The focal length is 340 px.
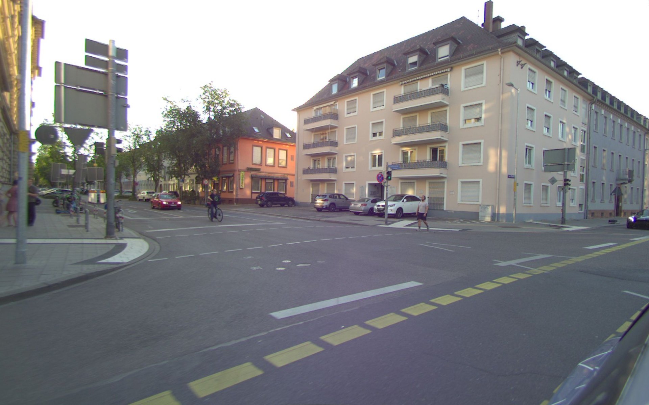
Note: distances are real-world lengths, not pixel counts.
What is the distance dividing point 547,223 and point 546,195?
18.6 ft

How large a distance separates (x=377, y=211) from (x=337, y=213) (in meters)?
4.26

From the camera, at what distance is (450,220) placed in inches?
879

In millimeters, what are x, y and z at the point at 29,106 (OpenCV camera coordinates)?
(-5793, -1762, 6683)

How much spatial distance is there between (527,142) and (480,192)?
15.7 ft

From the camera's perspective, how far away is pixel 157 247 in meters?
10.3

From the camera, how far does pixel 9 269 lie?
614 centimetres

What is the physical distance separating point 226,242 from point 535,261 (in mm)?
8810

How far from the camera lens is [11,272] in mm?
5935

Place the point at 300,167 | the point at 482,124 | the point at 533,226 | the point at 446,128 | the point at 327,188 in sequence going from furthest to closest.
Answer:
1. the point at 300,167
2. the point at 327,188
3. the point at 446,128
4. the point at 482,124
5. the point at 533,226

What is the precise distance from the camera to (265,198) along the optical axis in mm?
36314

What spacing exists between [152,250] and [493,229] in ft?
54.1

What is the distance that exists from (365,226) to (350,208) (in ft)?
28.1

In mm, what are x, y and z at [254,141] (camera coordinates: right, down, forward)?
(-8432, -7026, 43066)

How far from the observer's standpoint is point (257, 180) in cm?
4603

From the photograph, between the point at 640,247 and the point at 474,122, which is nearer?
the point at 640,247

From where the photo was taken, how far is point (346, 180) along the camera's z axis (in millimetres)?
33531

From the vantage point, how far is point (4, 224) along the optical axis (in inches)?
497

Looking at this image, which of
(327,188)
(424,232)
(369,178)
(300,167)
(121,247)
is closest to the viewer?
(121,247)

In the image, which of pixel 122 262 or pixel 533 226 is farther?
pixel 533 226

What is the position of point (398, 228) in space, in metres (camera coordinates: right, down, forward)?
(4.02, 1.50, 17.27)

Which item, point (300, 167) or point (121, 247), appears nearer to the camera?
point (121, 247)

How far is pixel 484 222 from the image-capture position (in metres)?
20.8
